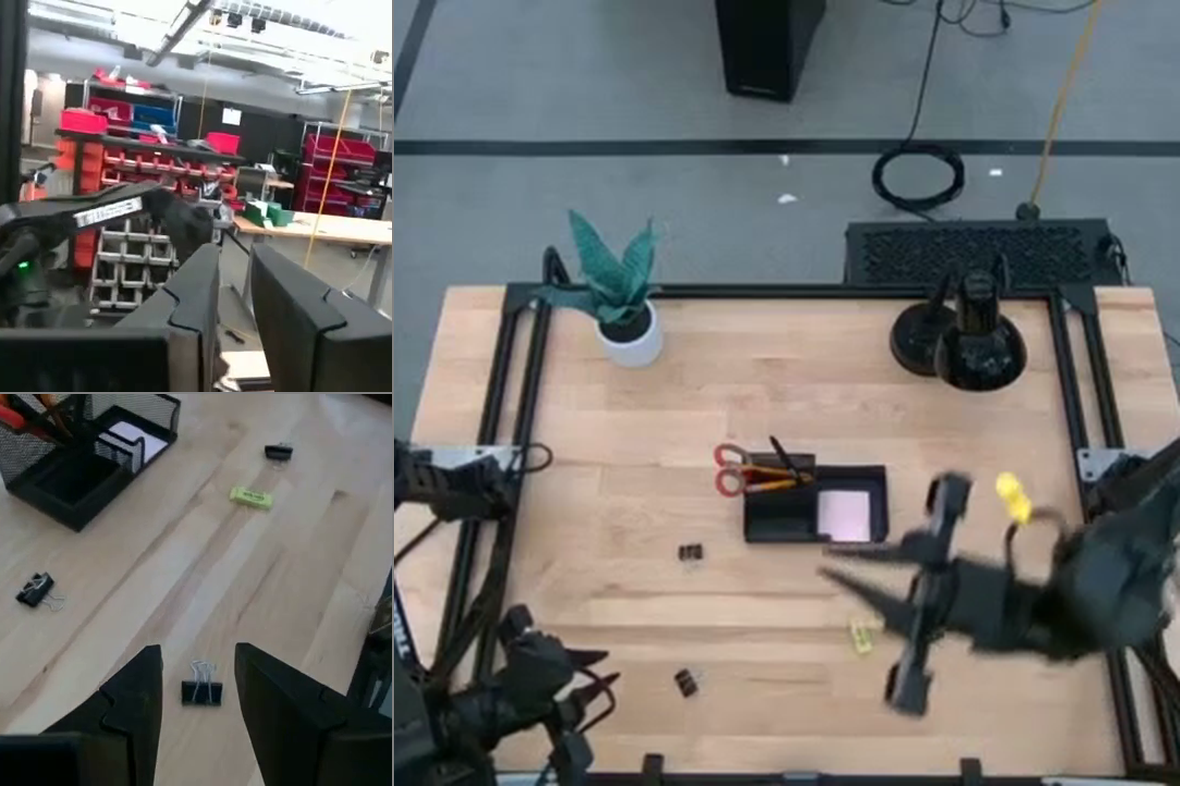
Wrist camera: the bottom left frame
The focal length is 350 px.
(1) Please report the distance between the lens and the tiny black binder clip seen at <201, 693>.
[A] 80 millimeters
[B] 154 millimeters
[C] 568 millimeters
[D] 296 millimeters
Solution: [D]
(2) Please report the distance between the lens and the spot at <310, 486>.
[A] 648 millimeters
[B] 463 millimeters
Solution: [B]
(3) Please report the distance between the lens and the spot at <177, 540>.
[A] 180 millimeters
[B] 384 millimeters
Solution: [B]
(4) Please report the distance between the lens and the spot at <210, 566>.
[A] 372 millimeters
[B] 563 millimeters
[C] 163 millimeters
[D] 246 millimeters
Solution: [A]
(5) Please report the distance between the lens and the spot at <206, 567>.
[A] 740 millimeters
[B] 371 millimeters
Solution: [B]
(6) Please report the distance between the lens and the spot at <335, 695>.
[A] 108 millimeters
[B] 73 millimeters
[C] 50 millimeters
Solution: [B]
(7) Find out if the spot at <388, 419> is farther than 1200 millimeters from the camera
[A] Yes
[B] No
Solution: [B]
